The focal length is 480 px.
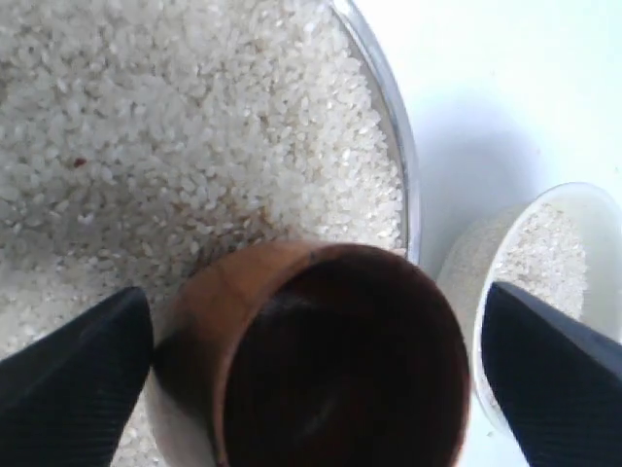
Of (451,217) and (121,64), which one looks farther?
(451,217)

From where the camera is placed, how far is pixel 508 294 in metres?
0.101

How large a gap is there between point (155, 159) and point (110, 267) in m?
0.035

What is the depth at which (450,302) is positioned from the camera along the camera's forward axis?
228mm

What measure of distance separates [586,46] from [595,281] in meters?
0.145

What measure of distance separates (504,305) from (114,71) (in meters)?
0.121

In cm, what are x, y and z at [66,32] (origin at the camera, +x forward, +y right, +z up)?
(12.9, -6.5, 4.8)

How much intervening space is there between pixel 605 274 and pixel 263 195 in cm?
21.5

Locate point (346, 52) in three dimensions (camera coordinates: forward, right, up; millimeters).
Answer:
(174, 13, 59)

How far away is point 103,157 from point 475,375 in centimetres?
17.2

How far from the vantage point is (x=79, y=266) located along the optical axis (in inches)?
5.47

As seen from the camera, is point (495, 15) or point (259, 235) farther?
point (495, 15)

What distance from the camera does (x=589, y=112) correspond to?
0.313 meters

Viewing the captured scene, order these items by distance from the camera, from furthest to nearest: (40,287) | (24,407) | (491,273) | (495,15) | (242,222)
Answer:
(495,15) > (491,273) > (242,222) > (40,287) > (24,407)

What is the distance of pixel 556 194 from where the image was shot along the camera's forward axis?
22.3 cm

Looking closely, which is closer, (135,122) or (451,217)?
(135,122)

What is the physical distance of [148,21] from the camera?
14.1 cm

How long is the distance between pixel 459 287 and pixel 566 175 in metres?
0.140

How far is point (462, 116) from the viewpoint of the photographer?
25.4cm

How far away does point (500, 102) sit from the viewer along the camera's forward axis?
26.8 cm

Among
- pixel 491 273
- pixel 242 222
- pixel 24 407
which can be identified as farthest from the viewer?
pixel 491 273

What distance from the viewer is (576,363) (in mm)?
81

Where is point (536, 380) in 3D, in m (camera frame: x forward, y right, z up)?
(0.092, 0.043, -0.032)
